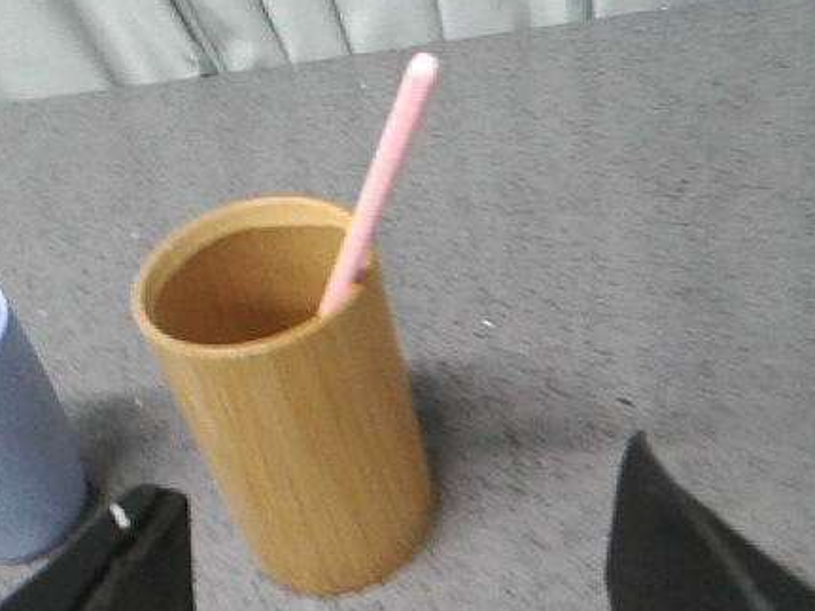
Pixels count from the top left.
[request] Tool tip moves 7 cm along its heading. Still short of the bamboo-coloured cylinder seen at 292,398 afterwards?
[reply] yes
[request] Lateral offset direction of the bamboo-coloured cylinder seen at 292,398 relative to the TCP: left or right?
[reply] Relative to the gripper, the bamboo-coloured cylinder seen at 292,398 is on the left.
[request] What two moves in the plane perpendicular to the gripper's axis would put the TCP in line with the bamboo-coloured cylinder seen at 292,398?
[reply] The alignment correction needed for the bamboo-coloured cylinder seen at 292,398 in the end effector's frame is 1.2 in left and 2.4 in down.
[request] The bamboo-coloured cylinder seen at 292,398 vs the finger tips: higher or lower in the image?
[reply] The bamboo-coloured cylinder seen at 292,398 is higher in the image.
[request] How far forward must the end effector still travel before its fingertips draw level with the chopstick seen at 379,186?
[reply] The axial distance from the jaws to the chopstick seen at 379,186 is 6.1 in.
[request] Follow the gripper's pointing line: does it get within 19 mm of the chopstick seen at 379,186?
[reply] yes
